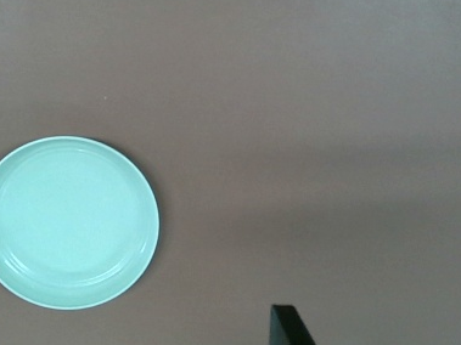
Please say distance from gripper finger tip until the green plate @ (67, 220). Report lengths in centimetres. approx 38.4 centimetres
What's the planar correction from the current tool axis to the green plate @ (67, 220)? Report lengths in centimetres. 9.9 centimetres left / 6.9 centimetres down
